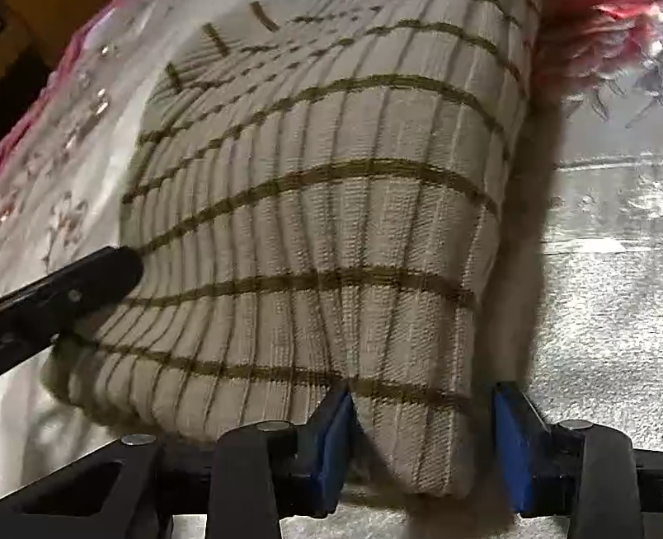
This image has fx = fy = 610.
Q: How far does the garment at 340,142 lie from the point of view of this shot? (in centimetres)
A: 16.5 cm
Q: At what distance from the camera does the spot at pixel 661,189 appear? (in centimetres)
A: 16.2 cm
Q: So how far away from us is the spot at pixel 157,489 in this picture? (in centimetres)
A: 8.2 cm
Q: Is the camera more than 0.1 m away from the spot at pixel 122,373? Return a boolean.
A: true
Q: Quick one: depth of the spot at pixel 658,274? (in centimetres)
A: 15.1 cm
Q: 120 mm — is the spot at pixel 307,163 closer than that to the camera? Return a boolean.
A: false
